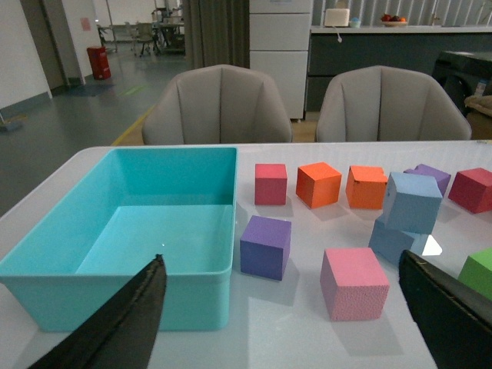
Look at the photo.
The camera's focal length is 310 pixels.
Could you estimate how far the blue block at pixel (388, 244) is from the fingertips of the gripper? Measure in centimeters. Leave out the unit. 39.6
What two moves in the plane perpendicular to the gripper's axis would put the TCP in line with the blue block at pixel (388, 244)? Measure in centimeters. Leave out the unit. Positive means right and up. 19.8, -22.0
